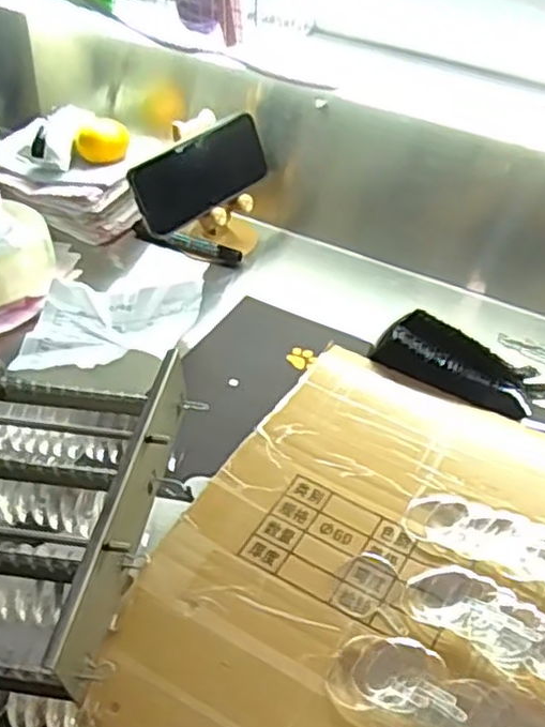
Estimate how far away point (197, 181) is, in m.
0.786
